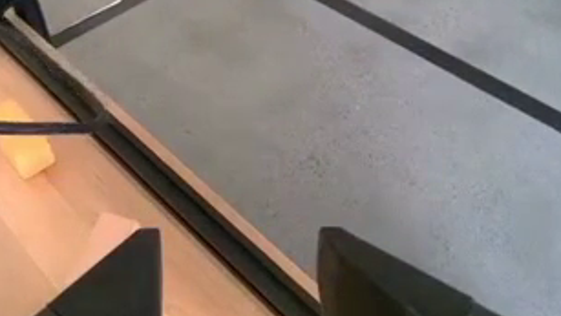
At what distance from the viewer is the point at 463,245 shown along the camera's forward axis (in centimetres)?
145.6

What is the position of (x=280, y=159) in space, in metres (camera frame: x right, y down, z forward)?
(-0.005, 0.005, 1.597)

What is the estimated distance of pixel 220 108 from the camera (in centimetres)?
171.0

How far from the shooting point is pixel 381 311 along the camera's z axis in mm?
83

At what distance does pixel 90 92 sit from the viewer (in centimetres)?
51.1

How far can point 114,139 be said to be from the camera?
1.589 ft

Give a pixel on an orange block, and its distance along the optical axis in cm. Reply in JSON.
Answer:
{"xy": [33, 158], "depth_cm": 46.5}

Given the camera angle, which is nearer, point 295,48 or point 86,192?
point 86,192

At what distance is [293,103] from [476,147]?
501mm

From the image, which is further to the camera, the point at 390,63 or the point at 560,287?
the point at 390,63

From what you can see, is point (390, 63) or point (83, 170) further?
point (390, 63)

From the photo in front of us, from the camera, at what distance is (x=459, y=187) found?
157.0 cm

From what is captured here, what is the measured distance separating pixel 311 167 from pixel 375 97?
12.97 inches

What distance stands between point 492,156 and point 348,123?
0.379 metres

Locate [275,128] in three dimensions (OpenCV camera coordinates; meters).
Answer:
(-0.020, -0.082, 1.671)

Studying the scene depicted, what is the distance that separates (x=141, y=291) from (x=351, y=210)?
1.445m

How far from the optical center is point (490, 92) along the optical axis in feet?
5.920

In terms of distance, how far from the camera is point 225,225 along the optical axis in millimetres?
428
